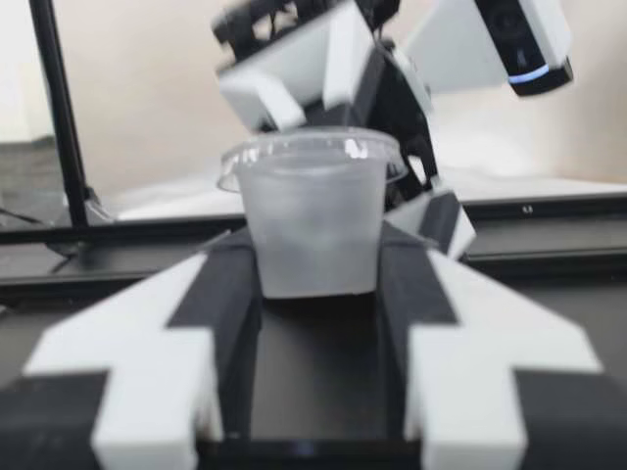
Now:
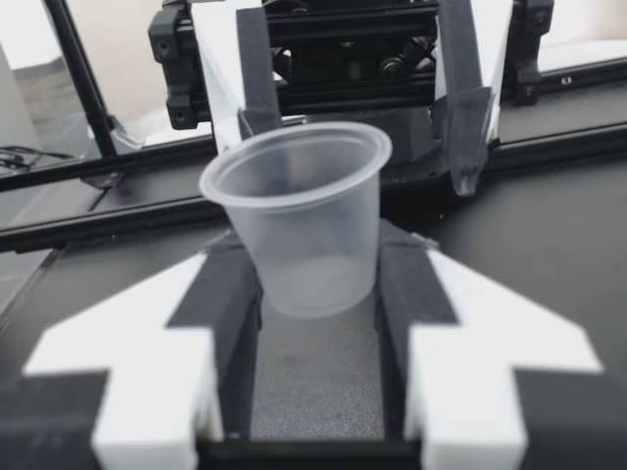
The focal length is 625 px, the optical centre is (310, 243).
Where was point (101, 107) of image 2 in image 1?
[80, 176]
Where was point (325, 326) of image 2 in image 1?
[276, 408]
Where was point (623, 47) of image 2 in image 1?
[580, 187]
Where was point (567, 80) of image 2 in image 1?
[528, 209]
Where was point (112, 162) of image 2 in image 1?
[81, 231]
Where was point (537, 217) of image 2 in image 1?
hidden
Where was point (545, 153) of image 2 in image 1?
[504, 269]
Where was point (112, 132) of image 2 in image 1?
[86, 202]
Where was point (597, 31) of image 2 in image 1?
[557, 171]
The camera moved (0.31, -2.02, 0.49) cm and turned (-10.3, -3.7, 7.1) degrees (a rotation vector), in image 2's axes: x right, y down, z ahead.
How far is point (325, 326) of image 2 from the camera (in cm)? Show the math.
In image 1: (276, 408)
Lens distortion: small
With the camera's turn undone = (276, 408) rotated by (10.3, 3.7, -7.1) degrees = (330, 293)
Disparity in y = 293 - 326 = -33 px
Pixels from centre = 293 - 243 = 50 px
Depth = (focal length * move down - pixels from centre * move ahead) / disparity = (625 * (-2.02) - 50 * 0.49) / (-33) = (-1262.5 - 24.5) / (-33) = -1287 / (-33) = 39.0 cm
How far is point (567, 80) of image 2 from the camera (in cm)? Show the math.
In image 1: (528, 209)
Lens distortion: small
With the camera's turn undone = (528, 209) rotated by (10.3, 3.7, -7.1) degrees = (569, 61)
Disparity in y = 61 - 80 = -19 px
Pixels from centre = 61 - 243 = -182 px
Depth = (focal length * move down - pixels from centre * move ahead) / disparity = (625 * (-2.02) - (-182) * 0.49) / (-19) = (-1262.5 - (-89.18)) / (-19) = -1173.32 / (-19) = 61.8 cm
